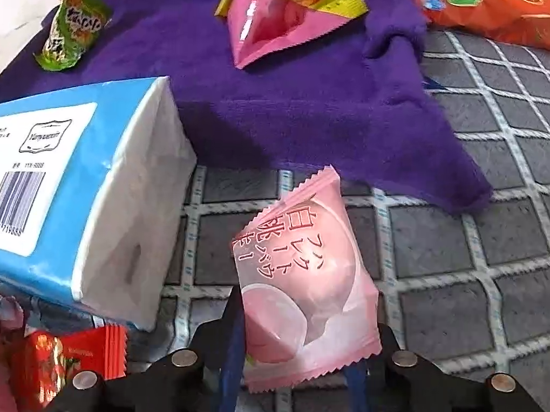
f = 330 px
### which way does the pink peach sweet packet need to move to get to the grid-patterned cover @ 487,293? left or right?
Right

### The gripper's maximum opening is 7 cm. Is the pink peach sweet packet too wide to go between the fingers? Write 1 for yes and 0 for no.
0

### Given the pink peach sweet packet, is the purple cloth @ 358,105 down or up from it in the picture?
Up

### quick one: does the purple cloth @ 358,105 move right or left to get to the grid-patterned cover @ 487,293?
Right

### On screen, must the grid-patterned cover @ 487,293 move down or up to reach the purple cloth @ 358,105?
Up

